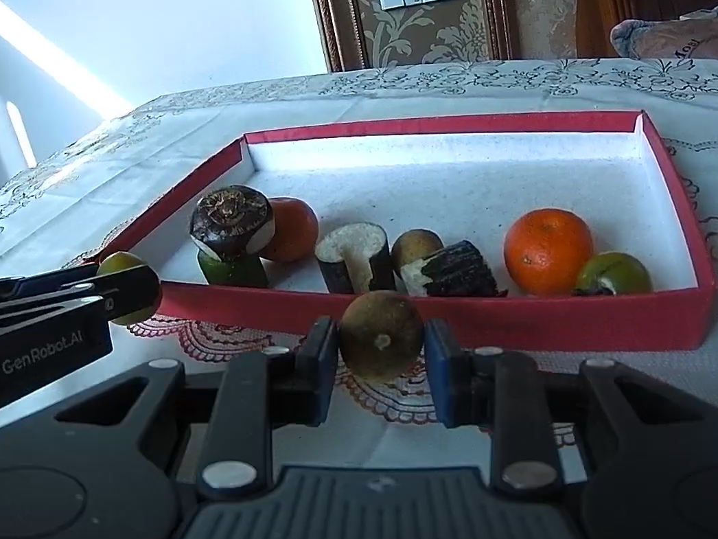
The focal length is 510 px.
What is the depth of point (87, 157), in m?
0.608
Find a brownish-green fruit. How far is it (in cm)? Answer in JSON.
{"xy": [381, 334], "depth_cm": 13.3}
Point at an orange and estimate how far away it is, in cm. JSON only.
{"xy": [549, 244], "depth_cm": 21.5}
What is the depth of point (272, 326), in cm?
23.2
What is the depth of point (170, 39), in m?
0.929
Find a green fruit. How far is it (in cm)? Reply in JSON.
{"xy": [609, 272], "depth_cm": 18.8}
